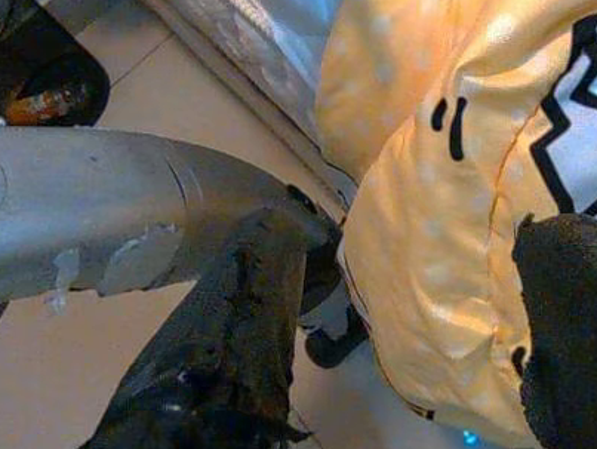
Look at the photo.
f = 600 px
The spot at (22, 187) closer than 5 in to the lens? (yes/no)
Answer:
no
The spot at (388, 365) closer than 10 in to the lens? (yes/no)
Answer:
no
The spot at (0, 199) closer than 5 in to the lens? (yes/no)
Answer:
no
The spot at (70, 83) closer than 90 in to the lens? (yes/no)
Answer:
yes
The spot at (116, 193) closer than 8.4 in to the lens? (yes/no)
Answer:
no
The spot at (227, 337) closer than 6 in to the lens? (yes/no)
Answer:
yes
